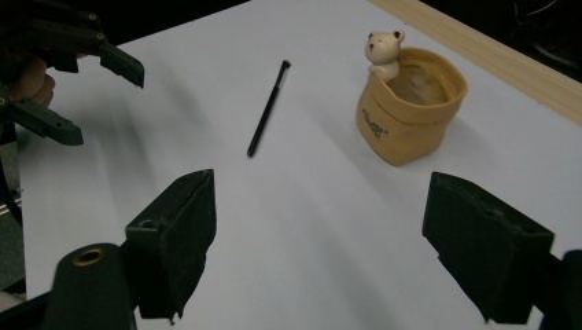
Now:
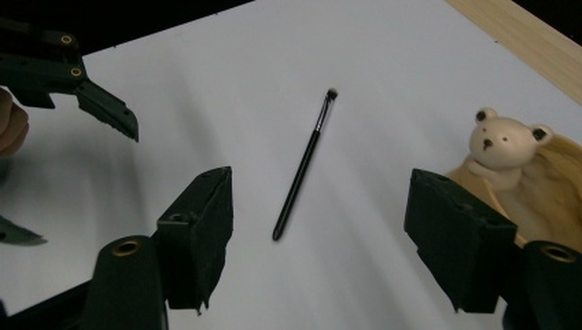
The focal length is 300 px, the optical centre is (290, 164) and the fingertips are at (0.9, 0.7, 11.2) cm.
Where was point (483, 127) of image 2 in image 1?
[370, 39]
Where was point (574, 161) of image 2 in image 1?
[434, 64]
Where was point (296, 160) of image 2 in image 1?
[262, 107]
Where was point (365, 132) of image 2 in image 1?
[313, 85]
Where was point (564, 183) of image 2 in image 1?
[434, 83]
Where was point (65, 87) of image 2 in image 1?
[90, 47]
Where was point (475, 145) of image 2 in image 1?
[367, 51]
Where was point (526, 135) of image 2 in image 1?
[391, 37]
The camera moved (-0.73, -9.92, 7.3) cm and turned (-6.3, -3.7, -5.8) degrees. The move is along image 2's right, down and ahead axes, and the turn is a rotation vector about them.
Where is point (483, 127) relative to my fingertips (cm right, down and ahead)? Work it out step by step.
Same point in image 1: (370, 39)
Lens distortion: small
Without the rotation = (370, 39) rotated by (6.3, 3.7, 5.8) degrees = (411, 6)
Disparity in y = 6 − 127 = -121 px
Pixels from centre = 6 − 164 = -158 px
Depth = (focal length × move down − pixels from centre × move ahead) ÷ disparity = (300 × (-9.92) − (-158) × 7.3) ÷ (-121) = (-2976 − (-1153.4)) ÷ (-121) = -1822.6 ÷ (-121) = 15.1 cm
Right of the camera = (x − centre x) × depth ÷ focal length = (483 − 290) × 15.1 ÷ 300 = 9.7 cm
Down from the camera = (y − centre y) × depth ÷ focal length = (127 − 164) × 15.1 ÷ 300 = -1.9 cm
Offset = (right, down, depth) − fingertips = (9.7, -1.9, 15.1) − (0.9, 0.7, 11.2) = (8.8, -2.6, 3.9) cm
Between the fingers? no
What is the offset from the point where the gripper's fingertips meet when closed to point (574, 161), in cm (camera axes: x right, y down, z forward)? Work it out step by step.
Same point in image 1: (434, 64)
Lens distortion: small
Without the rotation = (434, 64) rotated by (6.3, 3.7, 5.8) degrees = (477, 39)
Disparity in y = 39 − 161 = -122 px
Pixels from centre = 39 − 164 = -125 px
Depth = (focal length × move down − pixels from centre × move ahead) ÷ disparity = (300 × (-9.92) − (-125) × 7.3) ÷ (-122) = (-2976 − (-912.5)) ÷ (-122) = -2063.5 ÷ (-122) = 16.9 cm
Right of the camera ≈ 16.2 cm
Down from the camera ≈ -0.2 cm
Offset = (right, down, depth) − fingertips = (16.2, -0.2, 16.9) − (0.9, 0.7, 11.2) = (15.3, -0.9, 5.7) cm
Between the fingers? no
